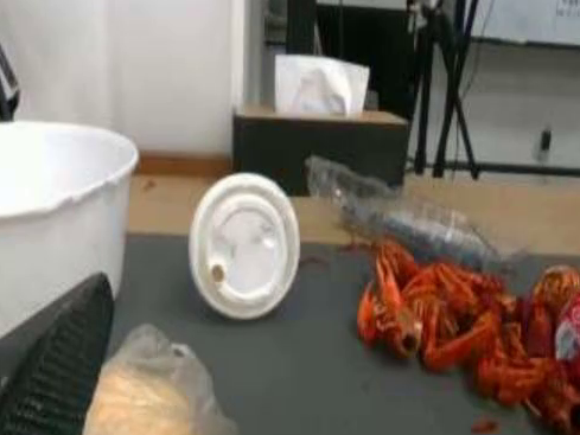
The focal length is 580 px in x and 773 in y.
distance from camera to the surface at (473, 108) (millimeters)?
2855 millimeters.

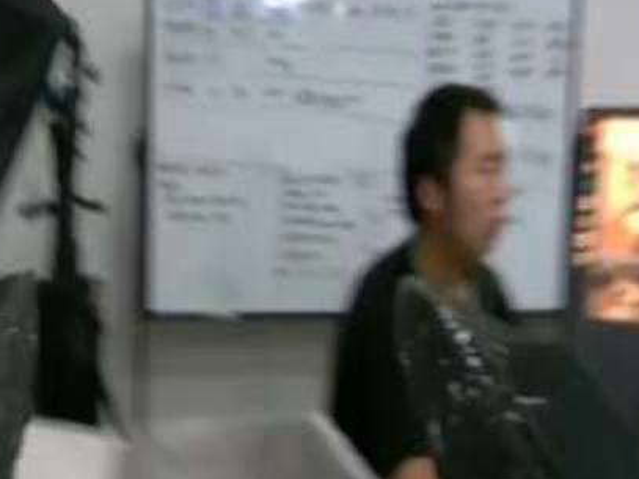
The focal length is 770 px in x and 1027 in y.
distance from camera to the surface at (630, 162) (millimeters)?
1264 millimeters.

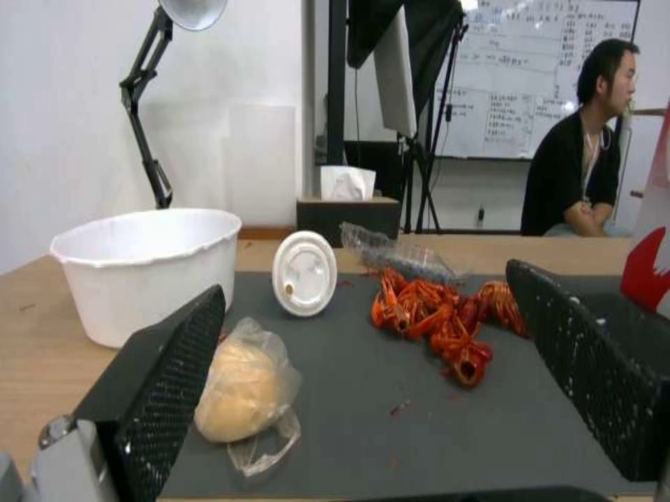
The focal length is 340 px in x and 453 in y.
distance from camera to the surface at (609, 345) (millimeters)?
77 millimeters.

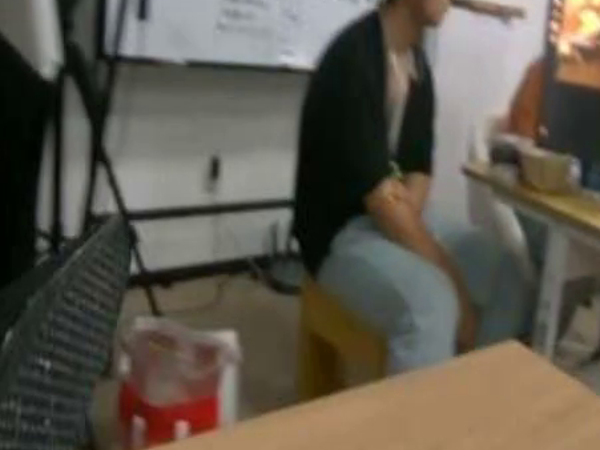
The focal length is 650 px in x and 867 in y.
distance from camera to the surface at (277, 5) (millimeters)?
2562 millimeters.

